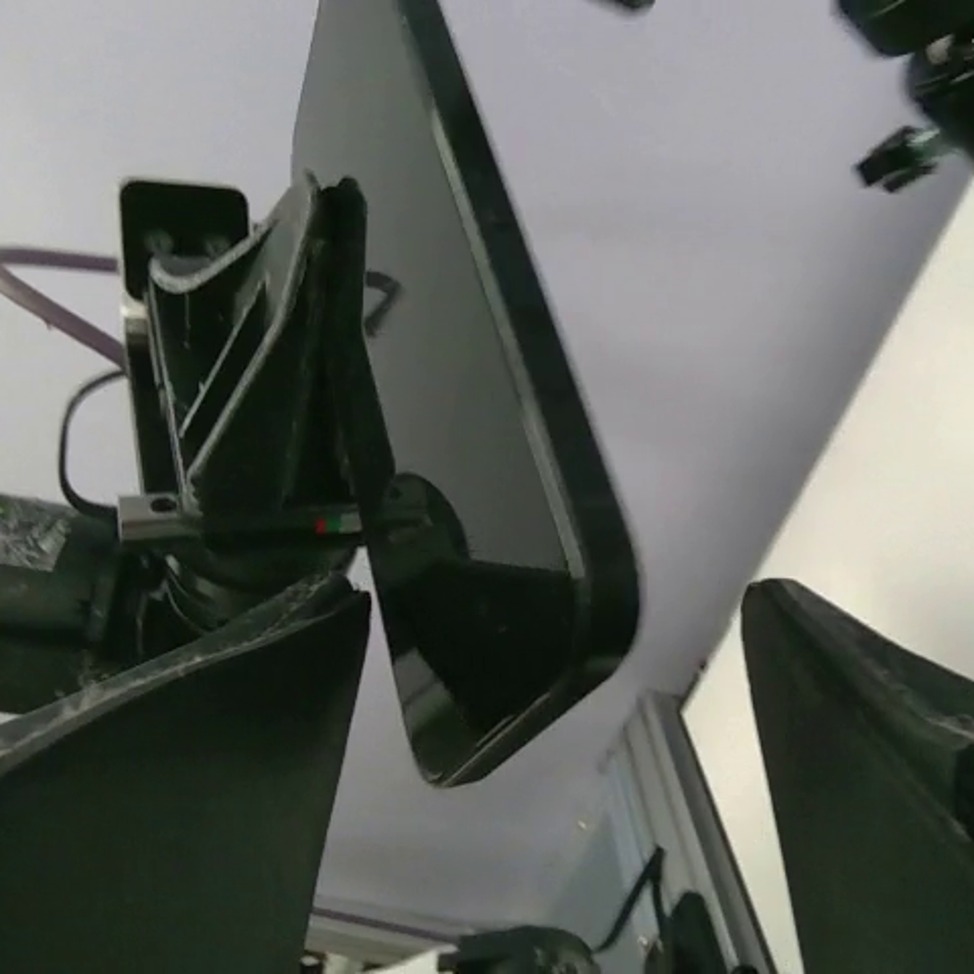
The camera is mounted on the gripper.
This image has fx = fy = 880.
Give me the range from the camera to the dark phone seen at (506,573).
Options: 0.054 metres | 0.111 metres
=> 0.111 metres
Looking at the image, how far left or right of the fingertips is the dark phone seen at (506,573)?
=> 0.005 metres left.
